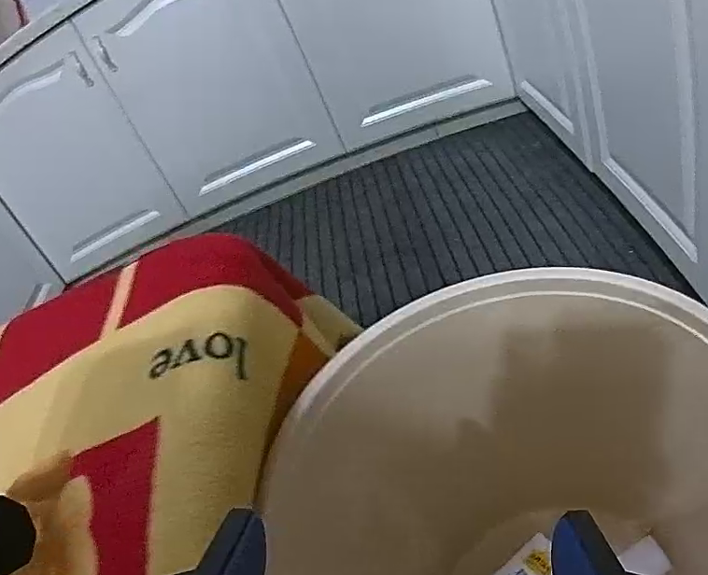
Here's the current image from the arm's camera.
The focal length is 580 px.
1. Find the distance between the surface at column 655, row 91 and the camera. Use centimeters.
66.4
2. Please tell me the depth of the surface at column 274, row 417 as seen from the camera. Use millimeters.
286
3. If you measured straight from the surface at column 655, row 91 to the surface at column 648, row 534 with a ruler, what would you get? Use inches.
22.3
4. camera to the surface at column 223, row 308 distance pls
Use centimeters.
29.8
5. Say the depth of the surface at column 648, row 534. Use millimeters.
383
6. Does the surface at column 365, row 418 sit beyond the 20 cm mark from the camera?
Yes.
